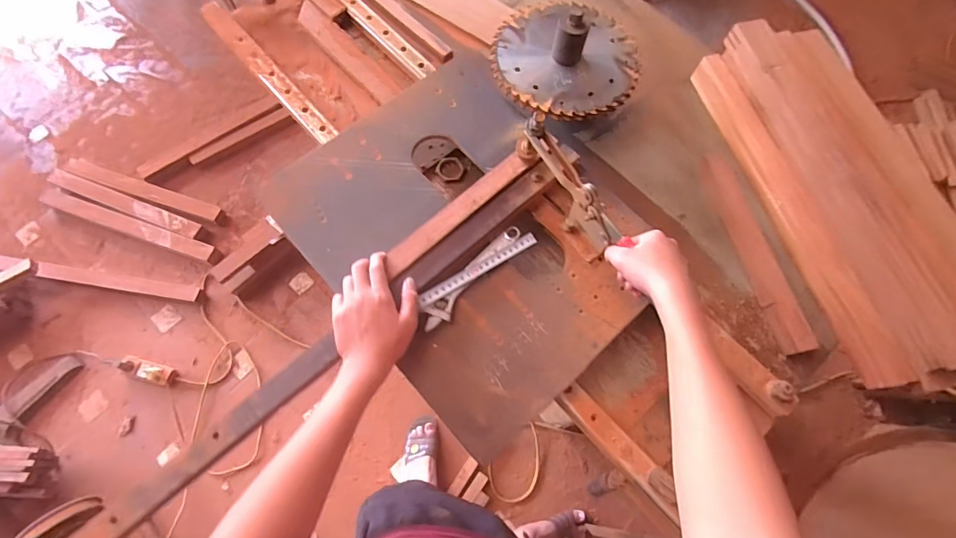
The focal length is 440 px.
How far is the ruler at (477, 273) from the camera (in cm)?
59.8
